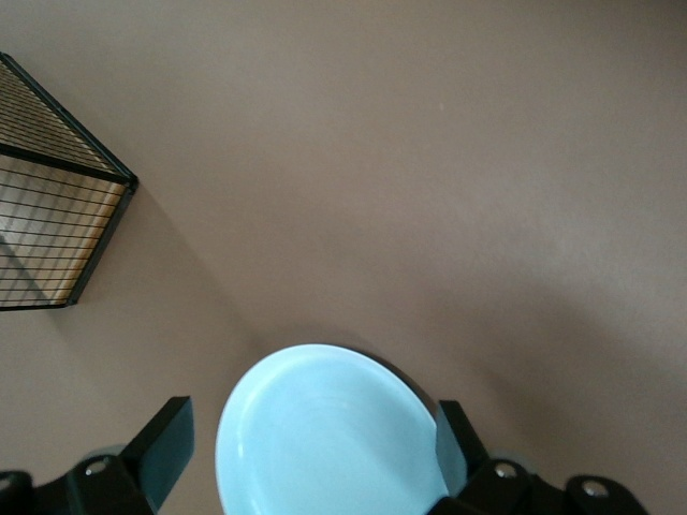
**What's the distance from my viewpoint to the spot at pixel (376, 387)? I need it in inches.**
11.0 in

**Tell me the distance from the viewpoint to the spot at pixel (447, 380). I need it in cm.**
26.7 cm

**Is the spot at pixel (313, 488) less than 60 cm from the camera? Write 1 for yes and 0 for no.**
1

